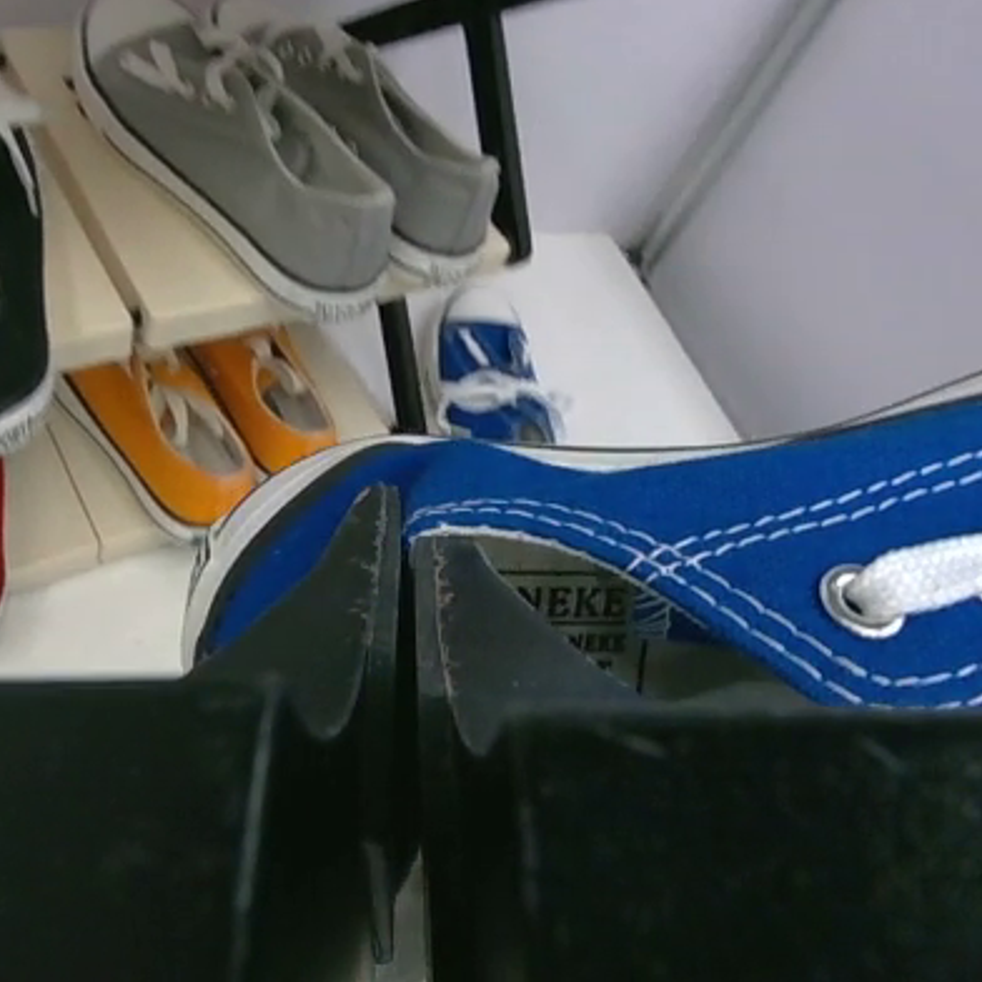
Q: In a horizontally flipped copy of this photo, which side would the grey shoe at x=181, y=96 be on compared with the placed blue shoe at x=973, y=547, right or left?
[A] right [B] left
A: [A]
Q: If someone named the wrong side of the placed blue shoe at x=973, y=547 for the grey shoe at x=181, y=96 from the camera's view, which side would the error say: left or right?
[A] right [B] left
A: [A]
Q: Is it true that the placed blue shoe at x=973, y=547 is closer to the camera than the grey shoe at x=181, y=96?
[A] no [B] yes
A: [B]
